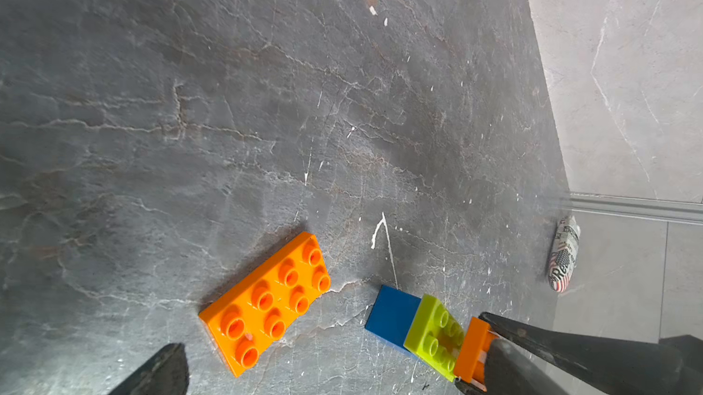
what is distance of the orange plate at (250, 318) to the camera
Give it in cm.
14.3cm

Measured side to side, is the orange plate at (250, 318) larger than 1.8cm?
Yes

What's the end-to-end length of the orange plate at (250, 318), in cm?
6.2cm

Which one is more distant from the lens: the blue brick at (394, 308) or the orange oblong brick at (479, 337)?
The blue brick

